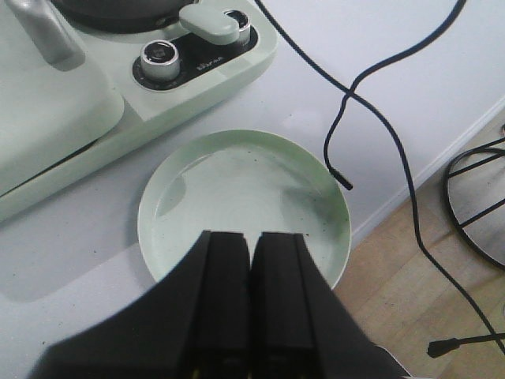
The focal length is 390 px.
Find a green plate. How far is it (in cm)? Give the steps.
Location: (248, 181)
Endpoints: (140, 203), (347, 210)
Size in pixels = √((347 - 140)² + (210 - 203)²) = 207 px
Actual size ≈ 18.5 cm
Depth = focal length × actual size / size in pixels = 390 × 18.5 / 207 = 34.9 cm
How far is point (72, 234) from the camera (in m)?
0.332
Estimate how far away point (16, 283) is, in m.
0.308
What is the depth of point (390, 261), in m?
1.251
